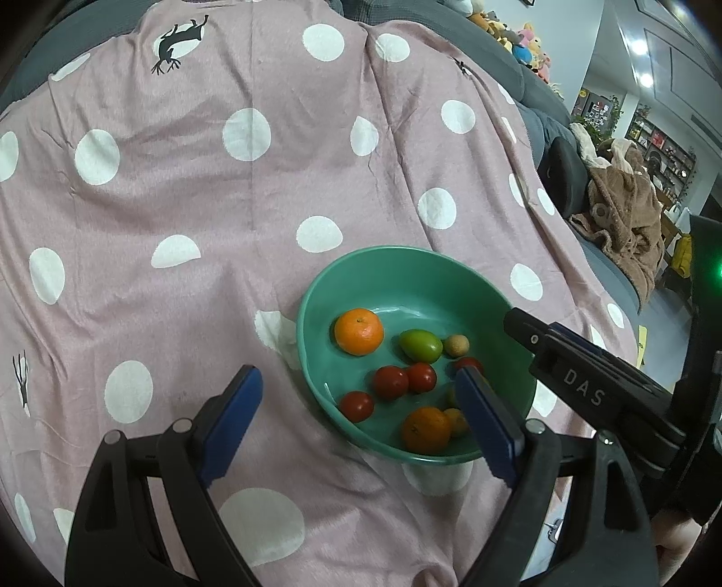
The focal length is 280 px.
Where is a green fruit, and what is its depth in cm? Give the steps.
Position in the image: (421, 345)
Edge pixels: (398, 343), (442, 348)
Span in the image = √((442 - 398)² + (348 - 343)²) = 44 px
Physical span ≈ 4.3 cm
Distance = focal length · physical span / span in the image = 280 · 4.3 / 44 = 27.4 cm
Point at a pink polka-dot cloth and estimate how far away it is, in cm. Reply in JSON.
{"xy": [225, 202], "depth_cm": 31.6}
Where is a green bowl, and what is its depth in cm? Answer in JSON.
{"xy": [361, 267], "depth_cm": 26.1}
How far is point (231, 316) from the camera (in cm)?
25.0
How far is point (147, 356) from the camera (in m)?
0.22
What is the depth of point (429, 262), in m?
0.28
